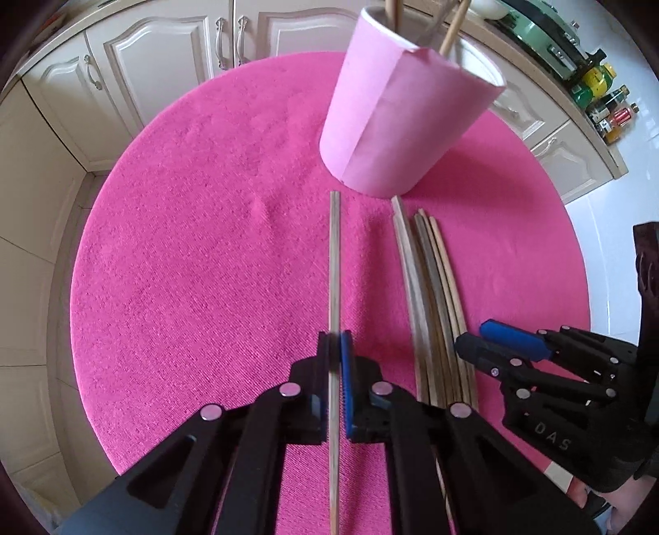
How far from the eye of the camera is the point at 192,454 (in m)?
0.046

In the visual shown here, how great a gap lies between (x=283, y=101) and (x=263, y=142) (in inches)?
1.99

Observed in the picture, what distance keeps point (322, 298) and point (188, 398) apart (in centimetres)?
9.8

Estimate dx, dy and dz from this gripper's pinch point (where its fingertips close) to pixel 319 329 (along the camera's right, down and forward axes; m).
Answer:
(-0.006, -0.005, 0.009)

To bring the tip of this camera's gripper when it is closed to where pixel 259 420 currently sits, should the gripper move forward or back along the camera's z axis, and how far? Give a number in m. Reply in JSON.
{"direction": "back", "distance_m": 0.069}

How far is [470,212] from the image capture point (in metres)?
0.185

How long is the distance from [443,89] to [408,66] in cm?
1.7

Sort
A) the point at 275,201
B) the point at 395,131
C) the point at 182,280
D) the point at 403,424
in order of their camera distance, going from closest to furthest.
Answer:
the point at 403,424
the point at 395,131
the point at 182,280
the point at 275,201

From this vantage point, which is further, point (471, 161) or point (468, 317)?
point (471, 161)

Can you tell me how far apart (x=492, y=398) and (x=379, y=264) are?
0.467 feet

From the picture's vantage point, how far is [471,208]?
0.186m

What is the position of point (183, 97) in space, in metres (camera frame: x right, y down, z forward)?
(-0.131, -0.158, 0.154)

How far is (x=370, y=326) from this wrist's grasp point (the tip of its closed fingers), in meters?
0.028

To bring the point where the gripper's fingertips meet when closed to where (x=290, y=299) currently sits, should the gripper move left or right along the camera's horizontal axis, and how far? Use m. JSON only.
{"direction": "left", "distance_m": 0.022}

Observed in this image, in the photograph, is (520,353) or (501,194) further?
(501,194)

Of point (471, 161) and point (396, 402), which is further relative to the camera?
point (471, 161)

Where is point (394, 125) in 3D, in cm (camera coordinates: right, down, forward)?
(3.0, -7.2, 10.4)

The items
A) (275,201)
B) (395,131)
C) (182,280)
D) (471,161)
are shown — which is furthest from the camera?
(471,161)

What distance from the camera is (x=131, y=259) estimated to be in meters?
0.122

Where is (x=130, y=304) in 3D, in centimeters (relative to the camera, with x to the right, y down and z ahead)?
(-12.1, 1.7, 11.7)

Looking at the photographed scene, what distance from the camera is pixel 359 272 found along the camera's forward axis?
0.151 meters

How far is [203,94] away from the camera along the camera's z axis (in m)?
0.158

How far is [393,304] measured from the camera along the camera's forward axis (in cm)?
15.1

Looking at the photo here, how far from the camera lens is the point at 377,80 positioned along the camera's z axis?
8.4 cm

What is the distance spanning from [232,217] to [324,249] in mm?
59

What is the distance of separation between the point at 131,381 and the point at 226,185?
13.8 cm

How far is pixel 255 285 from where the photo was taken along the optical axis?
5.37 inches
